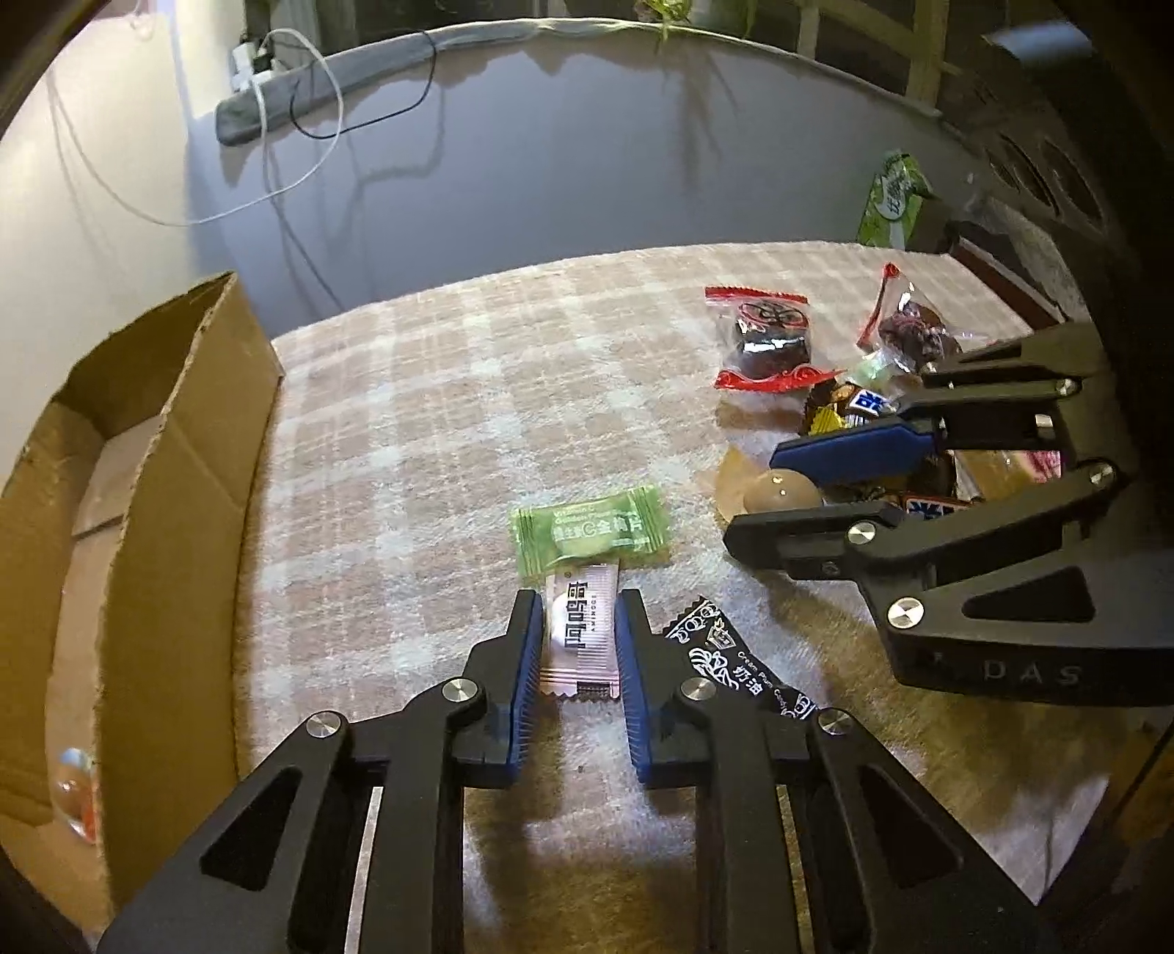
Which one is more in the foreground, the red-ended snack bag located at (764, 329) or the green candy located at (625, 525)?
The green candy
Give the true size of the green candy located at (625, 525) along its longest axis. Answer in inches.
Approx. 1.9 in
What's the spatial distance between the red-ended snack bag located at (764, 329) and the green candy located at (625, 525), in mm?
Approx. 99 mm
